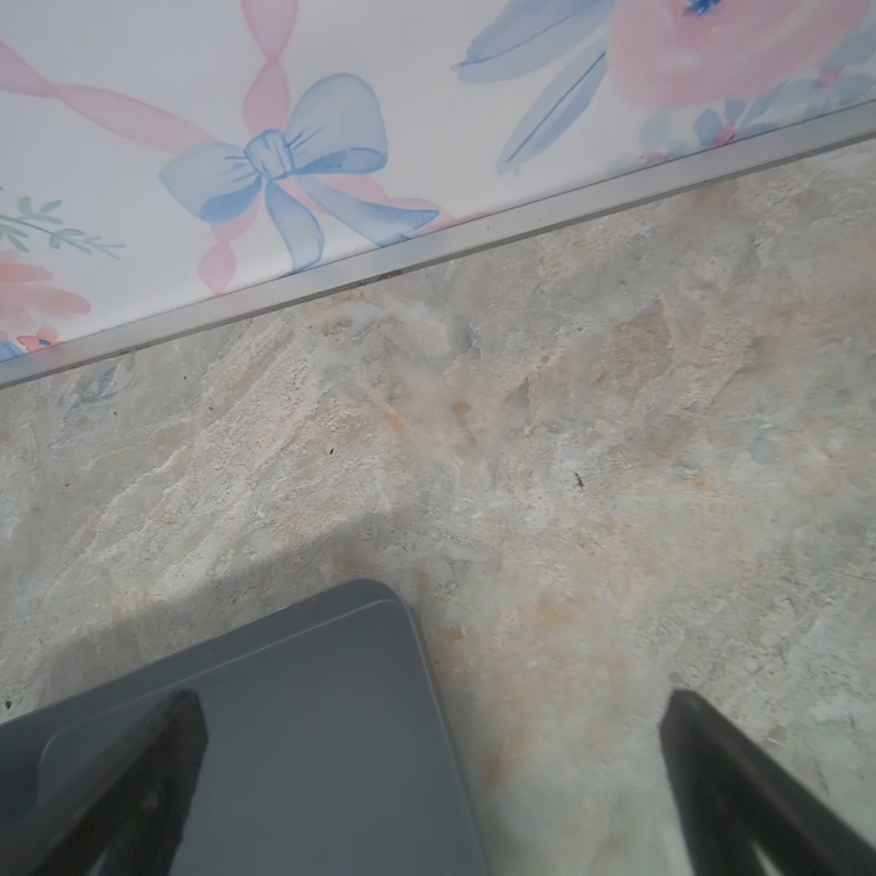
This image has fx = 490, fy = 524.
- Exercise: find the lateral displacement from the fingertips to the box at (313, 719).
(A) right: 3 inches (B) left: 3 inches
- (B)
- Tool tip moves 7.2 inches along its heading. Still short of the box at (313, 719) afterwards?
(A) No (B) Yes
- (A)
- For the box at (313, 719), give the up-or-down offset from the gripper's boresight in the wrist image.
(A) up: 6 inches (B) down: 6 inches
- (B)
